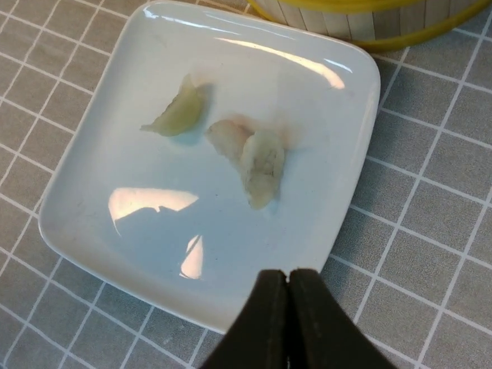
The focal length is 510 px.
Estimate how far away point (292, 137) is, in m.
0.39
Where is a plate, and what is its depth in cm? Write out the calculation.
Location: (86, 190)
Edges: (150, 303), (277, 25)
Size in the image = √((277 − 150)² + (303 − 25)²) = 306 px
Real size ≈ 23.7 cm
Distance = focal length × real size ÷ size in the image = 510 × 23.7 ÷ 306 = 39.5 cm
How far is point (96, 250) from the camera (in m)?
0.41
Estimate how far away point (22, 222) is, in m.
0.44
